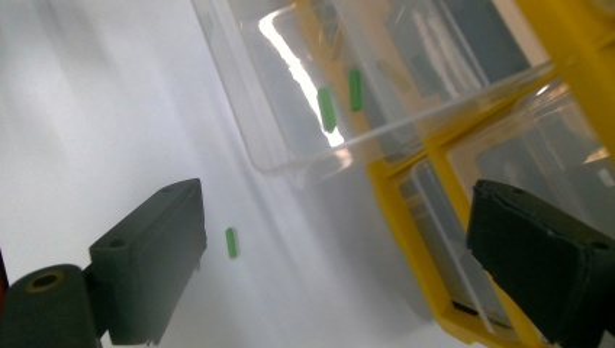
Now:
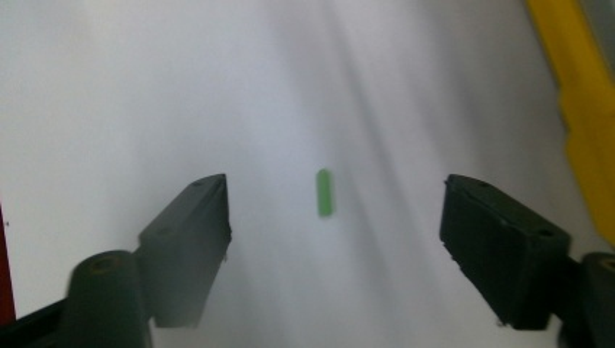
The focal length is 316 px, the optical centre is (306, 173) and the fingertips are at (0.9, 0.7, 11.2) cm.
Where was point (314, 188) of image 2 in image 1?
[225, 239]
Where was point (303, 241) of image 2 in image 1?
[221, 275]
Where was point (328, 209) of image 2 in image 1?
[234, 253]
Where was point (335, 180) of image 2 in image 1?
[239, 234]
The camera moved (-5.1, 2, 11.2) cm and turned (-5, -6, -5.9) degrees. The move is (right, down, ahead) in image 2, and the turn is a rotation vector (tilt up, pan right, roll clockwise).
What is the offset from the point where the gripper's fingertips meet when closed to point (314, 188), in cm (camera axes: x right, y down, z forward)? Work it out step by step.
Same point in image 1: (225, 239)
Lens distortion: small
With the camera's turn undone = (225, 239) rotated by (5, 6, 5.9) degrees = (256, 203)
Parallax in x = 256 - 314 = -58 px
Pixels from centre = 256 - 306 = -50 px
Depth = (focal length * move right - pixels from centre * move ahead) / parallax = (316 * (-5.1) - (-50) * 11.2) / (-58) = (-1611.6 - (-560)) / (-58) = -1051.6 / (-58) = 18.1 cm
Right of the camera = (x - centre x) * depth / focal length = (314 - 306) * 18.1 / 316 = 0.5 cm
Down from the camera = (y - centre y) * depth / focal length = (188 - 173) * 18.1 / 316 = 0.9 cm
Offset = (right, down, depth) - fingertips = (0.5, 0.9, 18.1) - (0.9, 0.7, 11.2) = (-0.4, 0.2, 6.9) cm
Is that point where the fingertips would close? no
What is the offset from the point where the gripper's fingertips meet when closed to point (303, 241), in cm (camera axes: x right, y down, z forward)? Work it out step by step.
Same point in image 1: (221, 275)
Lens distortion: small
With the camera's turn undone = (221, 275) rotated by (5, 6, 5.9) degrees = (249, 236)
Parallax in x = 249 - 303 = -54 px
Pixels from centre = 249 - 306 = -57 px
Depth = (focal length * move right - pixels from centre * move ahead) / parallax = (316 * (-5.1) - (-57) * 11.2) / (-54) = (-1611.6 - (-638.4)) / (-54) = -973.2 / (-54) = 18.0 cm
Right of the camera = (x - centre x) * depth / focal length = (303 - 306) * 18.0 / 316 = -0.2 cm
Down from the camera = (y - centre y) * depth / focal length = (241 - 173) * 18.0 / 316 = 3.9 cm
Offset = (right, down, depth) - fingertips = (-0.2, 3.9, 18.0) - (0.9, 0.7, 11.2) = (-1.1, 3.2, 6.8) cm
Is that point where the fingertips would close? no
